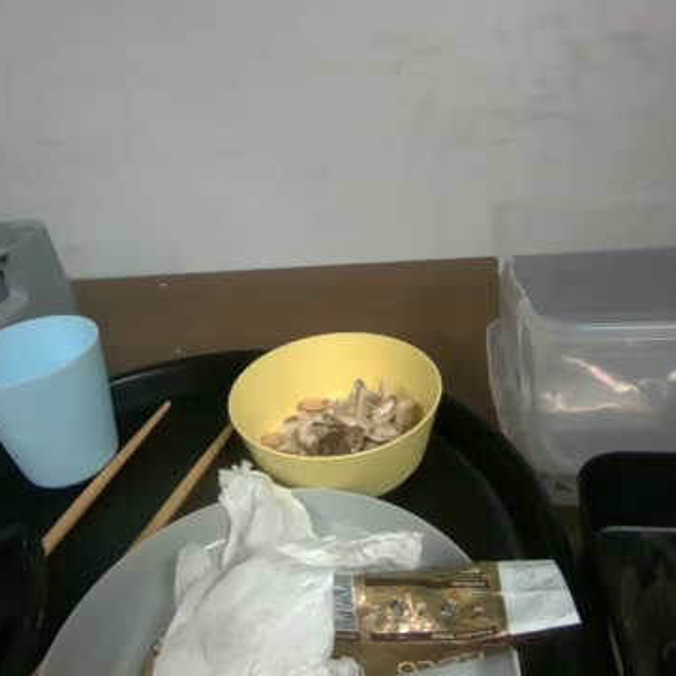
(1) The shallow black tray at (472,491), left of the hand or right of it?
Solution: right
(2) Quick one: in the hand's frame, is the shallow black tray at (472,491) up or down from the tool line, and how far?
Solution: 141 millimeters down
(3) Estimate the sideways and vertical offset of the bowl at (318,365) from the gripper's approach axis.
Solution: 10 millimeters left, then 110 millimeters down
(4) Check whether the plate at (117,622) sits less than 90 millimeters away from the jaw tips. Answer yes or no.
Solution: no
